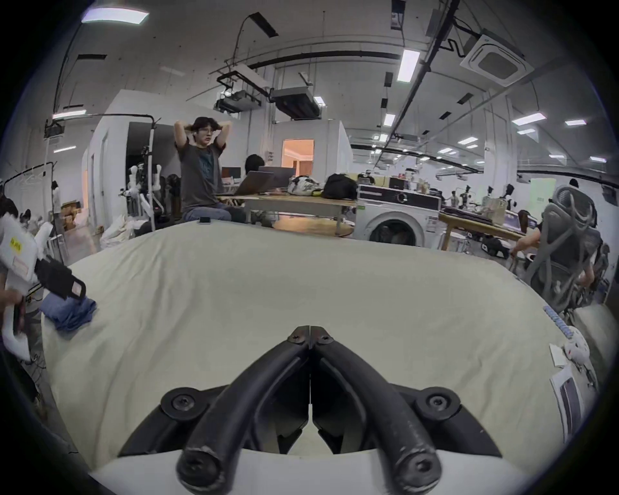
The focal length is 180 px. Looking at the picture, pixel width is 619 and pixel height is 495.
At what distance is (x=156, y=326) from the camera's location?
252 millimetres

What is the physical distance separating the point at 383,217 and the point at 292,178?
69.0 cm

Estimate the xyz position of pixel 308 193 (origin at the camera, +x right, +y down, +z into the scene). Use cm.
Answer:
(-0.9, -37.8, 123.7)

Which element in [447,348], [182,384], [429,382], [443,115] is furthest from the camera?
[443,115]

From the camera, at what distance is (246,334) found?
0.289 meters

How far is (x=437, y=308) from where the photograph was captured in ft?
1.226

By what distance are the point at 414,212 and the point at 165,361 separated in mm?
1351

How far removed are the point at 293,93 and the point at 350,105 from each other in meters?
3.949

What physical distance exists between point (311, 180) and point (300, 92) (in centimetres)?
444.4

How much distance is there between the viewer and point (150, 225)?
2002mm

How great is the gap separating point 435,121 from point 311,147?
6.021 meters

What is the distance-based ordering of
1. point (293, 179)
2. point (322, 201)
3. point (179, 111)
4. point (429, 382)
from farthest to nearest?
point (179, 111)
point (293, 179)
point (322, 201)
point (429, 382)

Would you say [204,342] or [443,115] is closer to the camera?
[204,342]

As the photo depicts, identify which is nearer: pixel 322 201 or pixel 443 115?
pixel 322 201

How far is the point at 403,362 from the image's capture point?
23.9 cm

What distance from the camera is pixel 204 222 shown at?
103.6cm

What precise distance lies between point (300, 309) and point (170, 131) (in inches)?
212.86

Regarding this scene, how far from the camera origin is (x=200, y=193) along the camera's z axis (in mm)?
1314

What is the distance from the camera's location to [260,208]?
4.594 ft

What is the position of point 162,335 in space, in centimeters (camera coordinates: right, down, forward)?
(-26.7, 16.0, 23.8)

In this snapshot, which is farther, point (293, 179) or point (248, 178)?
point (293, 179)

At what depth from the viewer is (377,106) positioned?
6.074 meters

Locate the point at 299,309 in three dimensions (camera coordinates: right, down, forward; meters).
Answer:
(-0.022, 0.131, 0.376)
